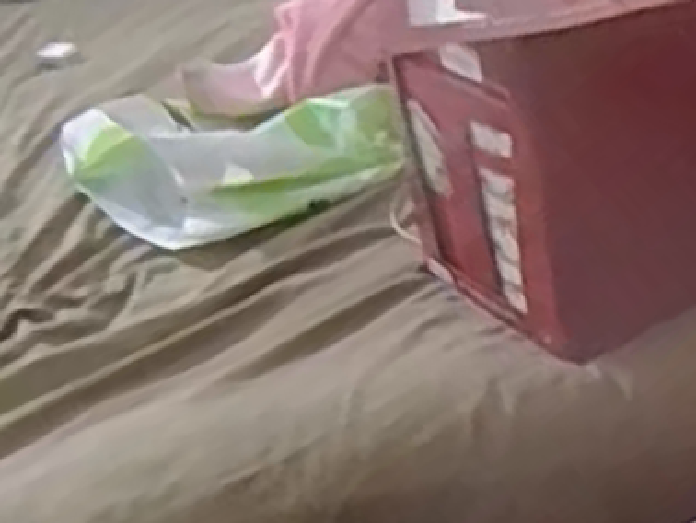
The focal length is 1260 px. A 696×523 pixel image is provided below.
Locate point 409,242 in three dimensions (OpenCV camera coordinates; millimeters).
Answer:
(52, -16, 1053)

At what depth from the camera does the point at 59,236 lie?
114.3 cm

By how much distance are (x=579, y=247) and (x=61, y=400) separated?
1.262 ft

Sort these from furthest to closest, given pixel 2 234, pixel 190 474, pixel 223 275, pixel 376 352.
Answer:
1. pixel 2 234
2. pixel 223 275
3. pixel 376 352
4. pixel 190 474

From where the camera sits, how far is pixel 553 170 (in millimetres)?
880

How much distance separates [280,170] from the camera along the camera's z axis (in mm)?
1138

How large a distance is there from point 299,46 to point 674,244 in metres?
0.480

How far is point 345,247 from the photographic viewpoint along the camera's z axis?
106.2cm

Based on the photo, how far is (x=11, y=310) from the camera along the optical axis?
1049 mm

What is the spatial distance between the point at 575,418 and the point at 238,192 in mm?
429

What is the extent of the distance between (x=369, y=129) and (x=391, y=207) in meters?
0.089

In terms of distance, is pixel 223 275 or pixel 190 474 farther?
pixel 223 275

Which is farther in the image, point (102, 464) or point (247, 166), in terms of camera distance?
point (247, 166)

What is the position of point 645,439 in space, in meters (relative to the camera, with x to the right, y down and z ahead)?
(0.192, 0.114, 0.815)

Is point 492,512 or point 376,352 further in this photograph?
point 376,352

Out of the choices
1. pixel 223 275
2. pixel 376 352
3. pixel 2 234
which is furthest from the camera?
pixel 2 234

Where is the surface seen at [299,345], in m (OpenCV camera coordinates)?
(-0.034, 0.059, 0.917)

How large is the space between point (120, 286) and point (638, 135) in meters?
0.438

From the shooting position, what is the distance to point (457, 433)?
0.796m

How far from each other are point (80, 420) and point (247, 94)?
1.652 ft

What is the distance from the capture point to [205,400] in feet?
2.829

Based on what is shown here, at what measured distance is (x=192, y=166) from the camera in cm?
110.9

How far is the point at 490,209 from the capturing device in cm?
86.2
